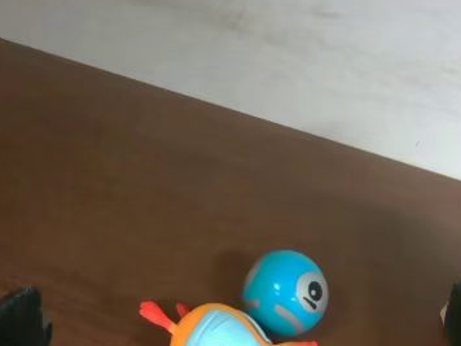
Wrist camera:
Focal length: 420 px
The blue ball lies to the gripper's right.
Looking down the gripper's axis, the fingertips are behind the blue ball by 137 millimeters.
